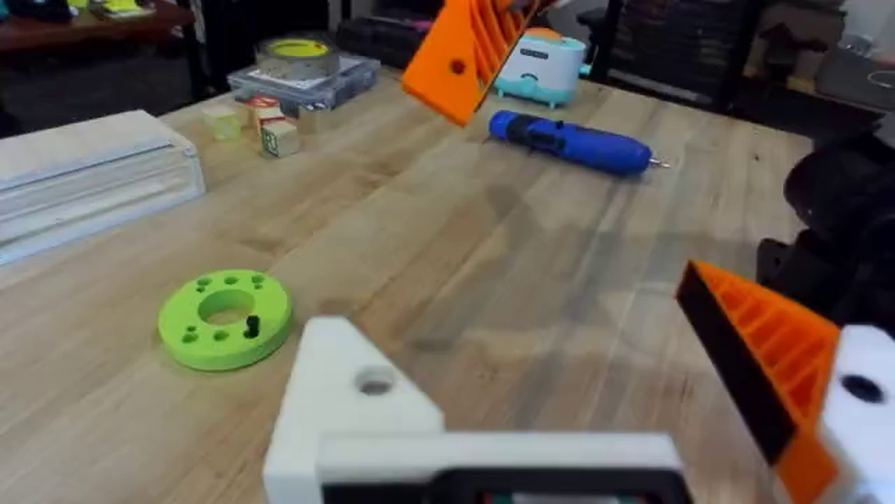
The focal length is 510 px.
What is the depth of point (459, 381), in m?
0.357
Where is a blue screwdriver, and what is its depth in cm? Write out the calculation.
Location: (607, 151)
Edges: (489, 123), (666, 167)
Apparent size = sqrt((666 - 489)^2 + (167 - 123)^2) = 182 px
Physical size: about 23.9 cm
Distance from the camera = focal length * physical size / apparent size = 510 * 23.9 / 182 = 67.0 cm
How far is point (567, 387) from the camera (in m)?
0.363
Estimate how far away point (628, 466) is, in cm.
8.0
